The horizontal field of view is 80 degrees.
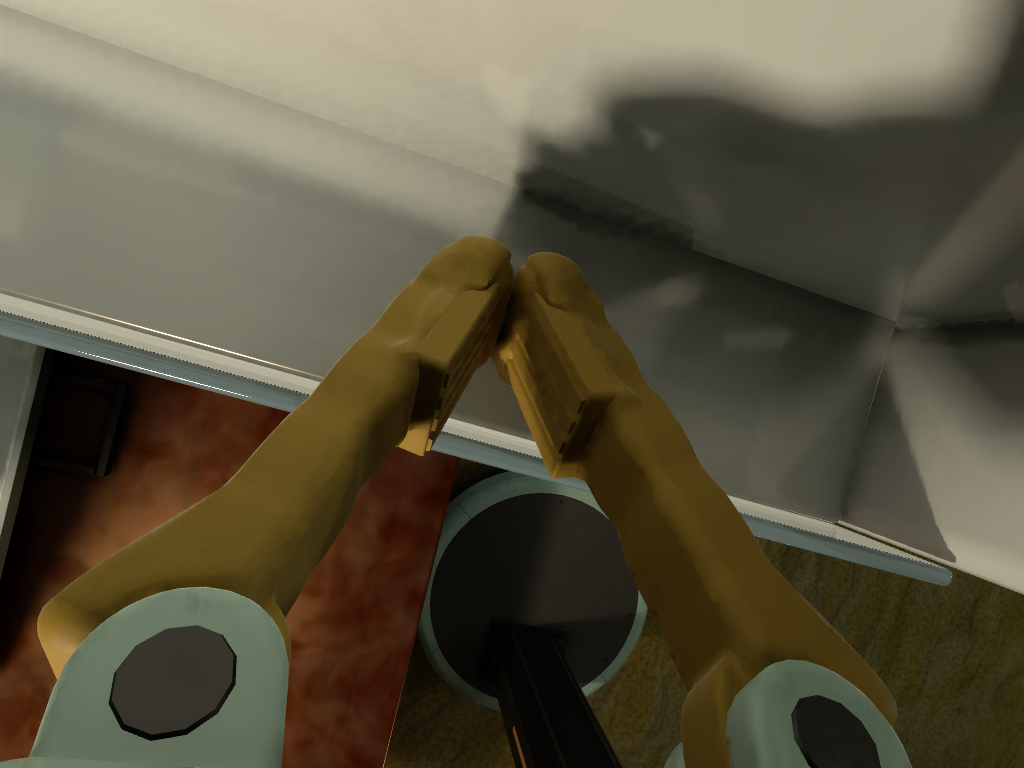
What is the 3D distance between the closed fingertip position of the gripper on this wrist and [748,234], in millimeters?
58

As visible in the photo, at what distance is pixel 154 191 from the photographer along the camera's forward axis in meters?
0.14

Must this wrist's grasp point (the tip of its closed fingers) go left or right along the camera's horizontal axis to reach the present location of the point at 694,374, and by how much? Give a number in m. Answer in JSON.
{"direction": "right", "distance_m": 0.051}

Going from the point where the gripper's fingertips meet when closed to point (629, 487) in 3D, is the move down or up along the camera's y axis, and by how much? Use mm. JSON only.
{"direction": "down", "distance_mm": 35}

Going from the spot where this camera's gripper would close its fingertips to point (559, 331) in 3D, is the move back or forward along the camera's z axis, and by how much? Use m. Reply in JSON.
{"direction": "back", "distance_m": 0.024}

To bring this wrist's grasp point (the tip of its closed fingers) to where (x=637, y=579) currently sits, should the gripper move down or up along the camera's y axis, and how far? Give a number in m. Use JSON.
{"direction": "down", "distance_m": 0.049}

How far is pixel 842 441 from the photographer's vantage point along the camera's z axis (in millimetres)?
171

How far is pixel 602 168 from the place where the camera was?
125mm

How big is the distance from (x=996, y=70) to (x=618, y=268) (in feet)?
0.31

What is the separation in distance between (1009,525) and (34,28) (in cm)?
23.3

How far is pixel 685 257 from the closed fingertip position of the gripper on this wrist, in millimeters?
57

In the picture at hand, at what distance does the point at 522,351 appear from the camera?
0.12 metres

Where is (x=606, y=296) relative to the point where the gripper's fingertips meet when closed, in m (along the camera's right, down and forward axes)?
(0.027, -0.004, 0.023)

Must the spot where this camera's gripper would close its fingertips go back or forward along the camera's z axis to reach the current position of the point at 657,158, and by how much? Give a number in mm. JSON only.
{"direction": "back", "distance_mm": 21}

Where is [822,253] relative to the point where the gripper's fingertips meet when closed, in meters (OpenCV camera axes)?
(0.072, -0.011, 0.002)

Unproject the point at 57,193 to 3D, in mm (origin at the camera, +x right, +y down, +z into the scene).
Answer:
(-100, -42, 135)

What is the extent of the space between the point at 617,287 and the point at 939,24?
97 mm

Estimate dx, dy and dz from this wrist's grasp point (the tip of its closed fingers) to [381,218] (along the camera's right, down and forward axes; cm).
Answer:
(-2.9, -2.1, 1.3)

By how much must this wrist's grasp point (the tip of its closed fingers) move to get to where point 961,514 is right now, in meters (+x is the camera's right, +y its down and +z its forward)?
(0.104, 0.048, 0.003)

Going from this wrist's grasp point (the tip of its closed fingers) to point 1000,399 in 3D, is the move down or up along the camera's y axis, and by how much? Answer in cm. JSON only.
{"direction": "down", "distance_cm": 2.2}
